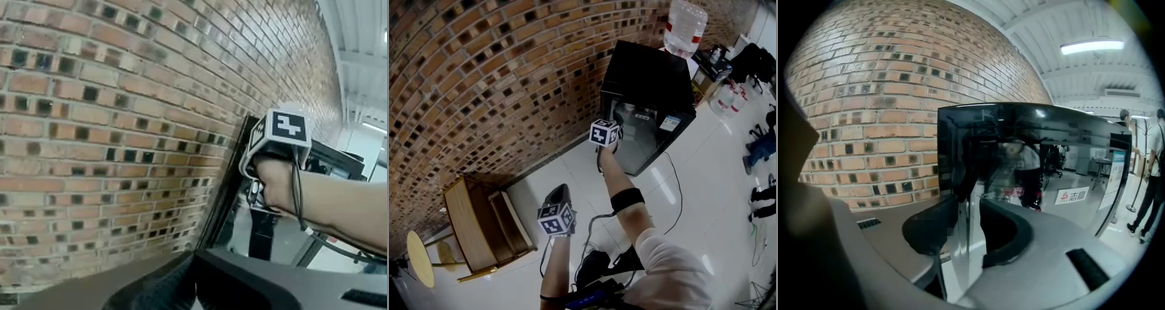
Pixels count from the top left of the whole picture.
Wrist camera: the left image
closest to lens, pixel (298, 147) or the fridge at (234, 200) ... pixel (298, 147)
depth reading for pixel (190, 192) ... 33.9 in
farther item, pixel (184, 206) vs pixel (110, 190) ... pixel (184, 206)
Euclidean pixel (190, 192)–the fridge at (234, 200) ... 16.9 in
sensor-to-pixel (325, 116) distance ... 87.6 in
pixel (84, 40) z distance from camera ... 14.2 in
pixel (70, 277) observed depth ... 22.5 in
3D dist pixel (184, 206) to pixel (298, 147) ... 29.6 in
